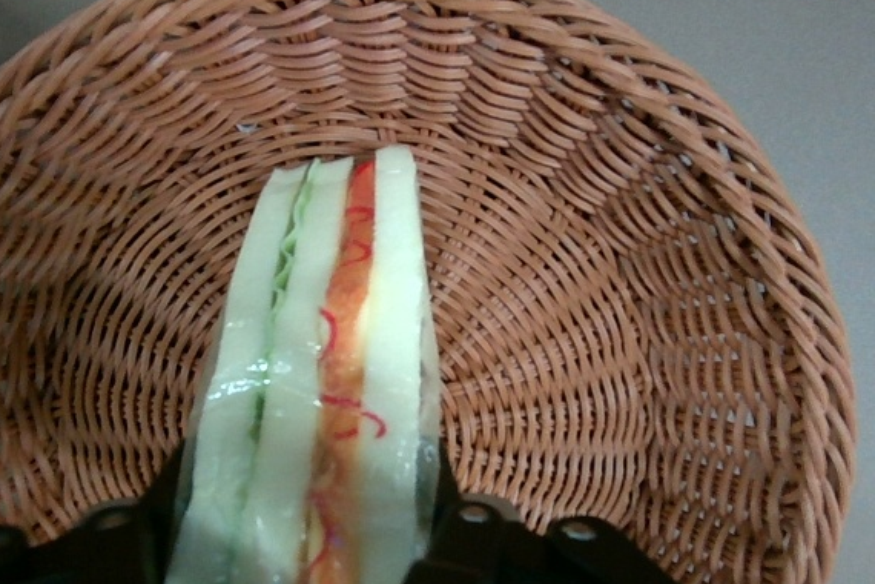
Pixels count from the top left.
How close are the fingertips to the sandwich @ (330, 365), distance-wise in millimeters? Number only. 38
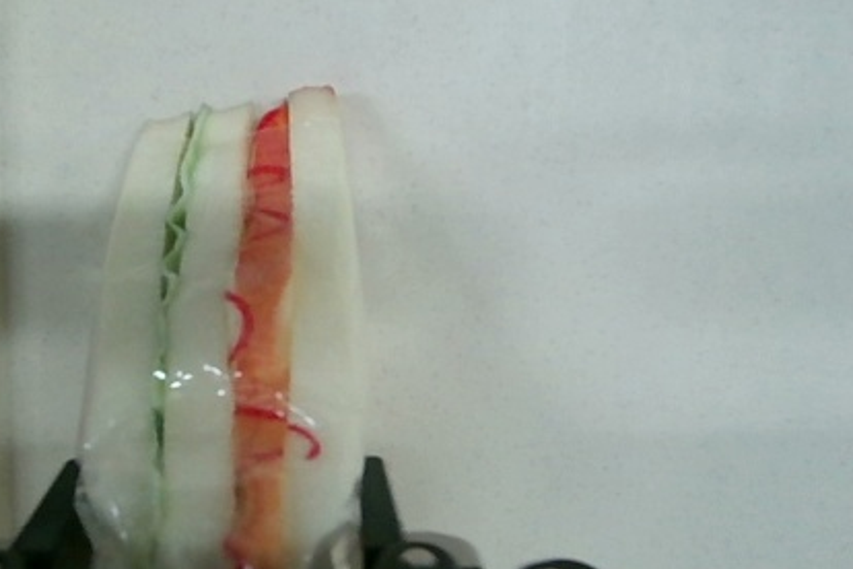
How close are the fingertips to the sandwich @ (225, 415), distance-wise in millimeters? Number only. 36
